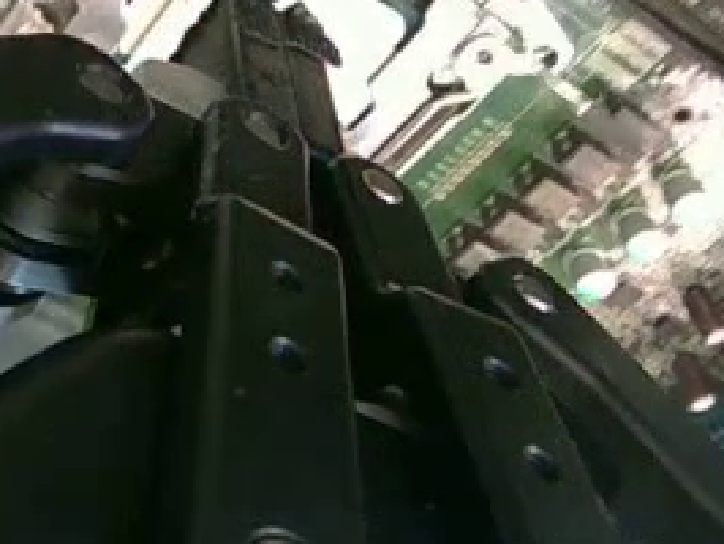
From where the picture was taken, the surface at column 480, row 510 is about 8.3 centimetres away.
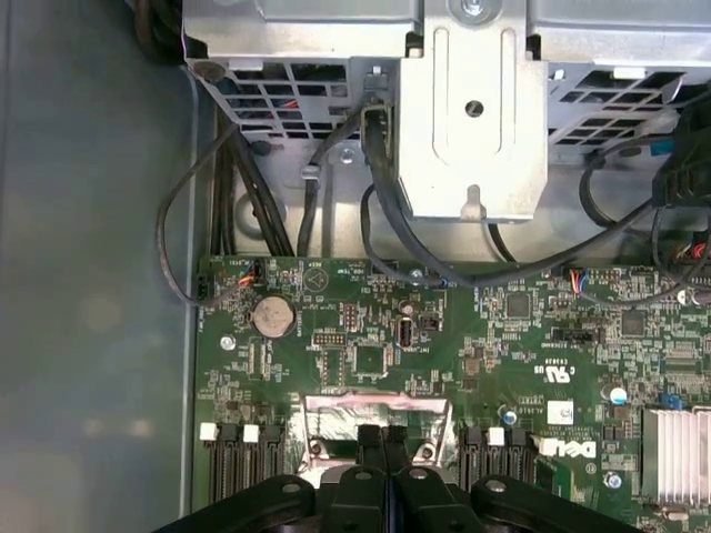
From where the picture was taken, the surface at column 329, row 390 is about 22.2 centimetres away.
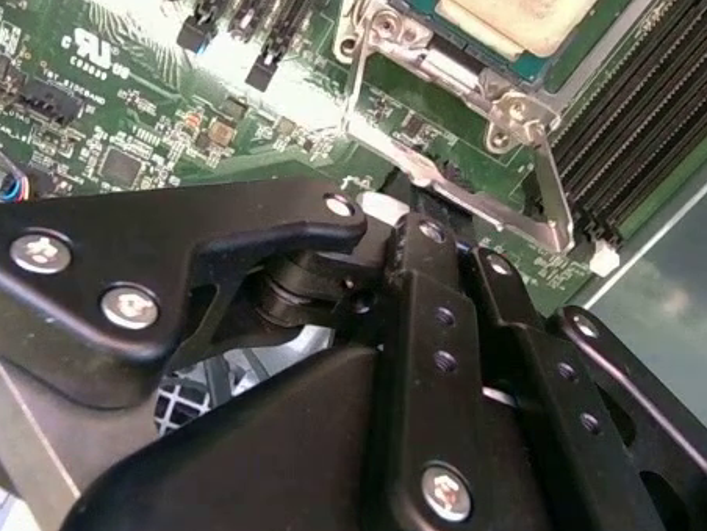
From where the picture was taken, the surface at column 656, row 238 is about 20.6 centimetres away.
